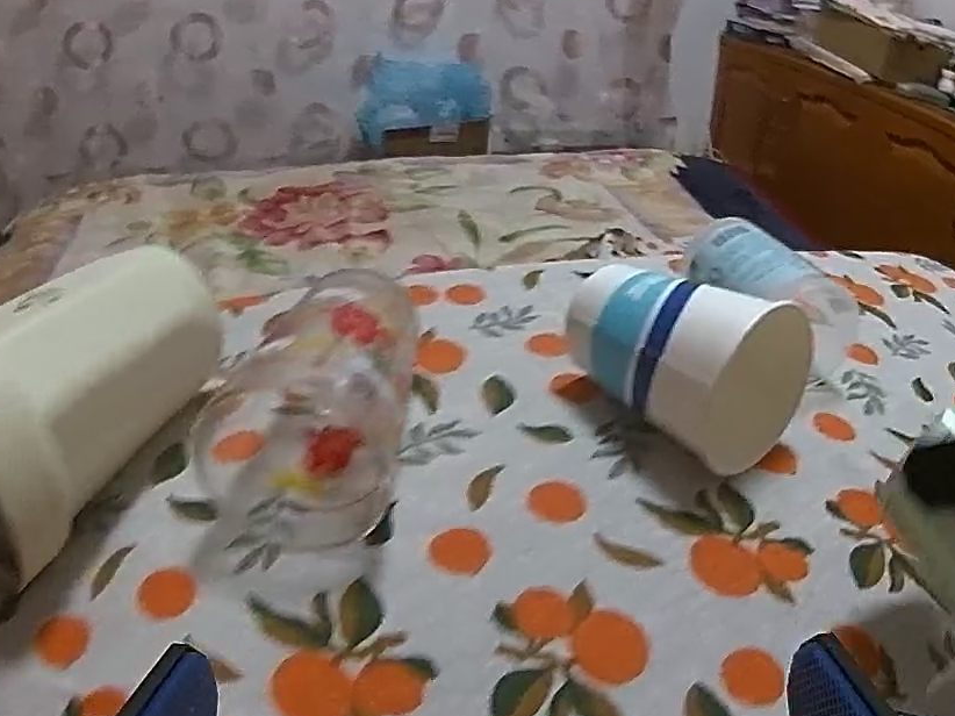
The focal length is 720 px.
> From the camera's view, which side of the white-and-blue paper cup located at column 687, row 365 faces away from the cream mug located at column 42, row 412, right or left, so a sideways reach there won't hit the cream mug located at column 42, row 412?
right
> Sweeping the gripper from the image's left edge toward its right edge, which object does it meet first, the white-and-blue paper cup located at column 687, row 365 or the cream mug located at column 42, row 412?
the cream mug
